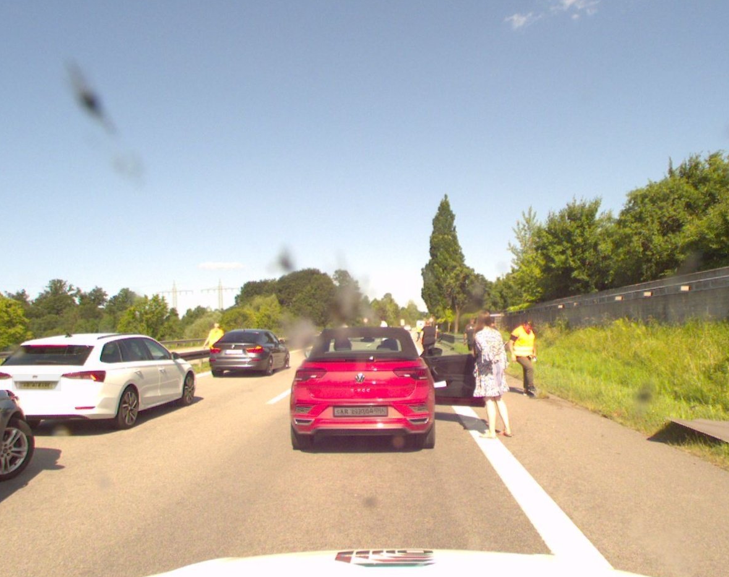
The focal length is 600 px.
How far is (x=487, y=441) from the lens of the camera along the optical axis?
771 cm

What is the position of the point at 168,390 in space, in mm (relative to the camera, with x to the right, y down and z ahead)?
(-3493, 1819, 10766)

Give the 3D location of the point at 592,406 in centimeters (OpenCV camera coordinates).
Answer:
(416, 211, 1067)

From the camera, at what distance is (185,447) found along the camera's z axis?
7.65m

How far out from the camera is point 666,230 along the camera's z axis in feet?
70.0

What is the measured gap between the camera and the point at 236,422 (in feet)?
31.3

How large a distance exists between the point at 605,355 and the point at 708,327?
4451mm

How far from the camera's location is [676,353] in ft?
45.8

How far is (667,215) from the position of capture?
66.5ft

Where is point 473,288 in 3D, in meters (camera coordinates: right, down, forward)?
(9.72, 0.06, 52.60)

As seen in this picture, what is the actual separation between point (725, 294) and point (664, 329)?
2594 millimetres

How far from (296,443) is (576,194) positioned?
87.2 ft

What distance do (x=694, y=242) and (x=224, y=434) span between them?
16.1 meters

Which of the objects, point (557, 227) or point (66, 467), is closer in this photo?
point (66, 467)

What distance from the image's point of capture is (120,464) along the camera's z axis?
6748mm

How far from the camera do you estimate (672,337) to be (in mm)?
15966

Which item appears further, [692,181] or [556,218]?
[556,218]

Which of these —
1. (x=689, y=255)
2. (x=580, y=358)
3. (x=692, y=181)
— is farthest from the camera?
(x=692, y=181)

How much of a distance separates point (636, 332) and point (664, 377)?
4.68 m

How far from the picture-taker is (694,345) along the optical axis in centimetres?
1434

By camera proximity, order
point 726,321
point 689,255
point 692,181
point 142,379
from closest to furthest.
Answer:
1. point 142,379
2. point 726,321
3. point 689,255
4. point 692,181

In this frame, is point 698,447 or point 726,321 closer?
point 698,447

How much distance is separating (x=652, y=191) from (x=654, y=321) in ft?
18.0
